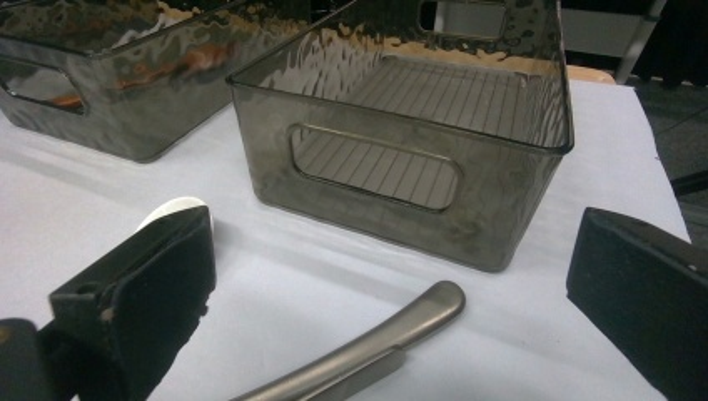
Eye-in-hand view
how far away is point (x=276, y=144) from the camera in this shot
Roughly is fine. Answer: 18 cm
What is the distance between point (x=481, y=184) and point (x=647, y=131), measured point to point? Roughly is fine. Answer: 23 cm
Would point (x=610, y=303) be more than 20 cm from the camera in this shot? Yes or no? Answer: No
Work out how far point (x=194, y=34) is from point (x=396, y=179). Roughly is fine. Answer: 18 cm
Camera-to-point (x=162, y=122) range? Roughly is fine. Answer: 25 cm
